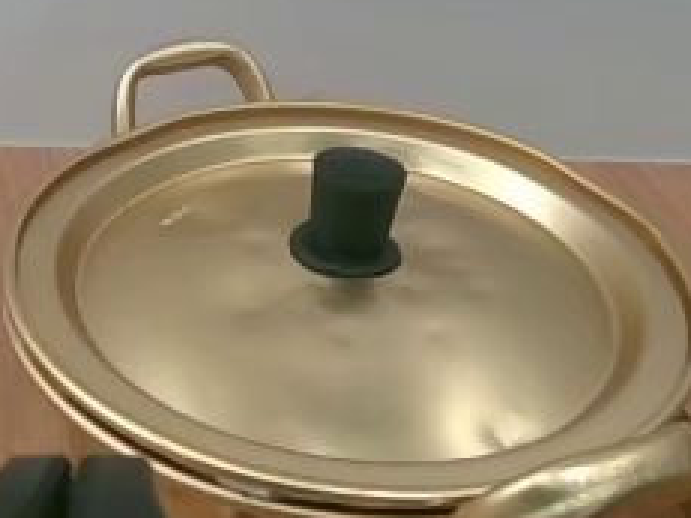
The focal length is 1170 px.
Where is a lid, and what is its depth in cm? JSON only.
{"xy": [351, 306], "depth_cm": 26.9}
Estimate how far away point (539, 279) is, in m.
0.29
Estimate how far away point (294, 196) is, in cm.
31.8
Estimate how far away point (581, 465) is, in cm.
20.2
